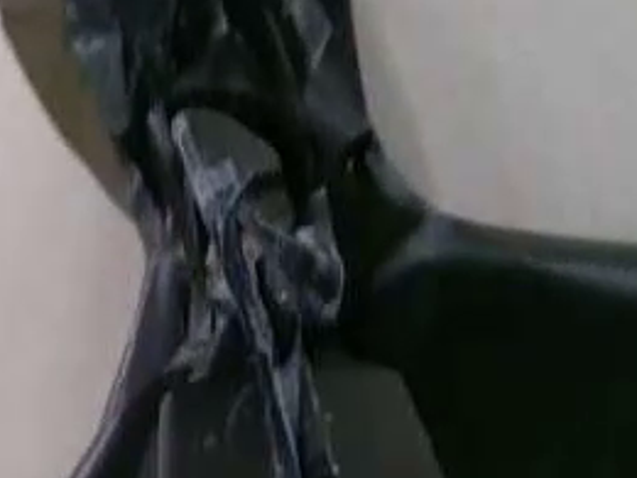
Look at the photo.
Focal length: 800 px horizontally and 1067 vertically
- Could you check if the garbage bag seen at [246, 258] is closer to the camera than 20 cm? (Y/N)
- Y
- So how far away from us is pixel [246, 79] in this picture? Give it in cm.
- From the viewpoint of this photo, pixel [246, 79] is 14 cm away.
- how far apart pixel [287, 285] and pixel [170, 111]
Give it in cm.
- Taking depth into account, pixel [287, 285] and pixel [170, 111] are 3 cm apart.
